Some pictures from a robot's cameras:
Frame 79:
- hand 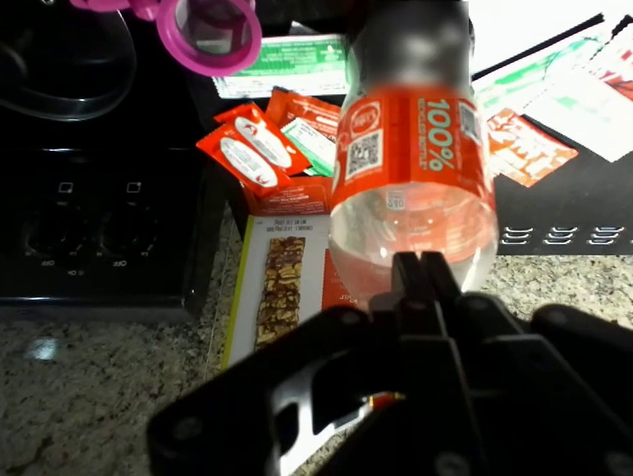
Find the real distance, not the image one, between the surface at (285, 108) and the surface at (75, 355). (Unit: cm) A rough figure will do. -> 37 cm
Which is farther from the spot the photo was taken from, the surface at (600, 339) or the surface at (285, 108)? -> the surface at (285, 108)
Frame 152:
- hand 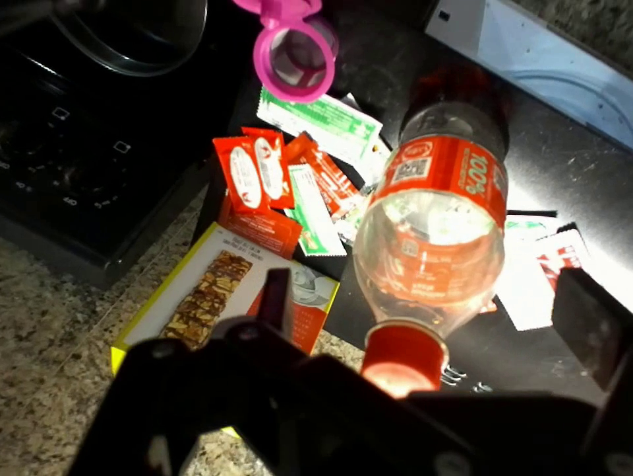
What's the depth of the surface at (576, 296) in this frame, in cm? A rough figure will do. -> 14 cm
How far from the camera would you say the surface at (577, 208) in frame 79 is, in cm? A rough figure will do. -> 41 cm
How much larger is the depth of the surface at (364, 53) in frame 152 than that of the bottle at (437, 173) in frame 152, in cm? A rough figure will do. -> 11 cm
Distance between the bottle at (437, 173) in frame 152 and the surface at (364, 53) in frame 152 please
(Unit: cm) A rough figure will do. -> 14 cm
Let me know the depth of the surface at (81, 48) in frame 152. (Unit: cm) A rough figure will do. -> 55 cm
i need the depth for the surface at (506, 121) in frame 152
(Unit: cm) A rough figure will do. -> 32 cm
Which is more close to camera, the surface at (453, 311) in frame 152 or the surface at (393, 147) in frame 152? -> the surface at (453, 311) in frame 152
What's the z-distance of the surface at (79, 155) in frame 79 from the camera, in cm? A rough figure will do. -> 55 cm
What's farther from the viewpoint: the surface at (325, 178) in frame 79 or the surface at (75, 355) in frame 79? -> the surface at (75, 355) in frame 79
